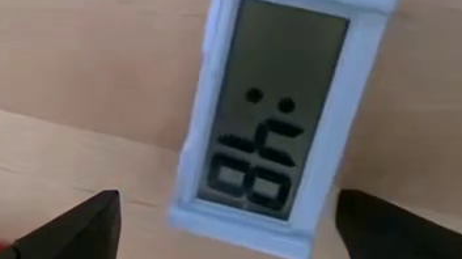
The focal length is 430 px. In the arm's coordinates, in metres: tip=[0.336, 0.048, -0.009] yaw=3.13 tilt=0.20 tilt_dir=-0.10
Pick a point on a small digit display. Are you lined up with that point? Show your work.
Small digit display: pixel (284, 127)
Going straight down, the gripper lands at: (238, 207)
Error right in the image ≈ 0.010 m
Error up in the image ≈ 0.026 m
Image right, in the arm's axes = (cos(yaw), sin(yaw)) = (cos(3.13), sin(3.13)) = (-1.000, 0.012)
Image up, in the arm's axes = (-sin(yaw), cos(yaw)) = (-0.012, -1.000)
Move = error right × image right + error up × image up = 0.010 × (-1.000, 0.012) + 0.026 × (-0.012, -1.000) = (-0.010, -0.026) m
New position = tip + move = (0.336, 0.048) + (-0.010, -0.026) = (0.326, 0.022) m
Length of the move = √((-0.010)² + (-0.026)²) = 0.028 m
Lined up (within 0.02 m)? 0.028 ≥ 0.02, so no
